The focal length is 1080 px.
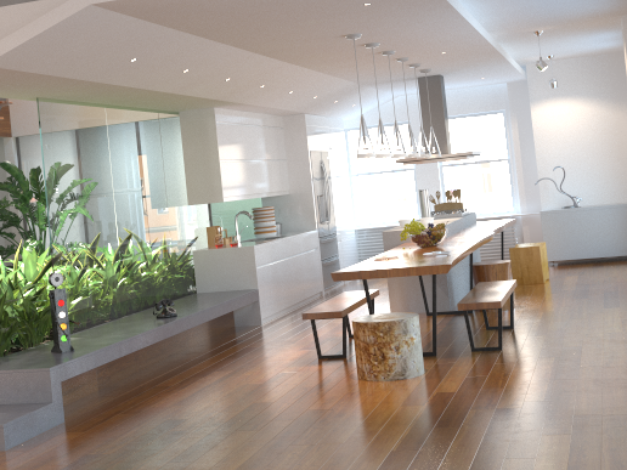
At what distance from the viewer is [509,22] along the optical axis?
33.4 ft

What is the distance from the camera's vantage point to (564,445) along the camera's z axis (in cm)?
533

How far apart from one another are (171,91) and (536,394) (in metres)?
4.15

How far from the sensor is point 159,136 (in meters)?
10.6

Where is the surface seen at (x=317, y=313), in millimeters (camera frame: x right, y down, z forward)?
(29, 602, 8353)

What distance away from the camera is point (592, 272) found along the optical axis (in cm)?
1310

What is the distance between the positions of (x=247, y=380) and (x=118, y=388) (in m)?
1.00

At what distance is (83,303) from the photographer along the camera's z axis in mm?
8791

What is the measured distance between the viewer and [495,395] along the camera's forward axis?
6.61m

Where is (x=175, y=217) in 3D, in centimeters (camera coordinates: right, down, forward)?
(-139, -17, 1083)

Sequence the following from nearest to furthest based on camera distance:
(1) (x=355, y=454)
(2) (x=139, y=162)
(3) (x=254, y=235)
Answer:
1. (1) (x=355, y=454)
2. (2) (x=139, y=162)
3. (3) (x=254, y=235)

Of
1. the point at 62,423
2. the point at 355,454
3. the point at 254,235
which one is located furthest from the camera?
the point at 254,235

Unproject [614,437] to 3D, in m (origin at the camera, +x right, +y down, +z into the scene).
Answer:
(1.45, 0.97, 5.39)

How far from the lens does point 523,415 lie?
6012 millimetres

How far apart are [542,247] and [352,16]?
19.2 ft

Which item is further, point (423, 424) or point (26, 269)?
point (26, 269)

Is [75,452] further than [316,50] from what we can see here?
No

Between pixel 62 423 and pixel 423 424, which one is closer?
pixel 423 424

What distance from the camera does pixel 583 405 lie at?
615 cm

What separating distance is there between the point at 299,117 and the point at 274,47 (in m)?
4.55

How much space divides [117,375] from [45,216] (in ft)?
11.2

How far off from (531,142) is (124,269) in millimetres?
7447

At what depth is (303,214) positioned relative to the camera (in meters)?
13.4
